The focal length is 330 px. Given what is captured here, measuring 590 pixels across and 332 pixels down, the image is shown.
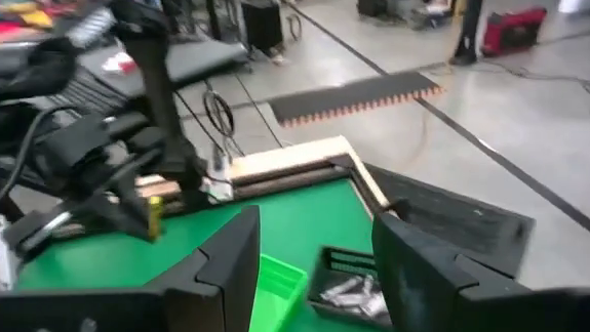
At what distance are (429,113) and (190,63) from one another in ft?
6.72

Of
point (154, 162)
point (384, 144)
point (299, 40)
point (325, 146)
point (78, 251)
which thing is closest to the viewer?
point (154, 162)

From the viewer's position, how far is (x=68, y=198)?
340 millimetres

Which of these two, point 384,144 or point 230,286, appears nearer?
point 230,286

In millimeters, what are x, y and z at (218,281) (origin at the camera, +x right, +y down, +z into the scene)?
(-15, 22, 62)

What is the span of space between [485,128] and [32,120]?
2633mm

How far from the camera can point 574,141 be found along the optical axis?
2.17 m

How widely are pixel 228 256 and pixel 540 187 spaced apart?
2280 millimetres

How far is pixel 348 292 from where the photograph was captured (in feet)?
1.79

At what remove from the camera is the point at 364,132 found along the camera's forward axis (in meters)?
2.48

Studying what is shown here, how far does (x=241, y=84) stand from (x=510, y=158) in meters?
2.42

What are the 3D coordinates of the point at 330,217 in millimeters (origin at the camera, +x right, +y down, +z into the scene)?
(75, 109, 698)

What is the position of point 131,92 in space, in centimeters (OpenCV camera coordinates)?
(-51.2, -23.0, 102.4)

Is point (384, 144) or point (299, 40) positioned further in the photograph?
point (299, 40)

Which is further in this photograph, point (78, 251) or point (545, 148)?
point (545, 148)

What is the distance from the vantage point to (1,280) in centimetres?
61.3

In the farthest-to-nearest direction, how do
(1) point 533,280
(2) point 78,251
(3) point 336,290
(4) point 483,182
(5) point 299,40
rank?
(5) point 299,40, (4) point 483,182, (1) point 533,280, (2) point 78,251, (3) point 336,290

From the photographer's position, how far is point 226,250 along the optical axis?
0.245 ft

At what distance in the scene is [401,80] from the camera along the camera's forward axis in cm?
311.4

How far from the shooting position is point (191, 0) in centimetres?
336.4

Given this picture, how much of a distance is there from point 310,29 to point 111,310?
517.5 centimetres

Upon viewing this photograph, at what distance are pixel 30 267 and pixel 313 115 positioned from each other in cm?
229.9

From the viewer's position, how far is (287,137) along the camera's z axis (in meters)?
2.51
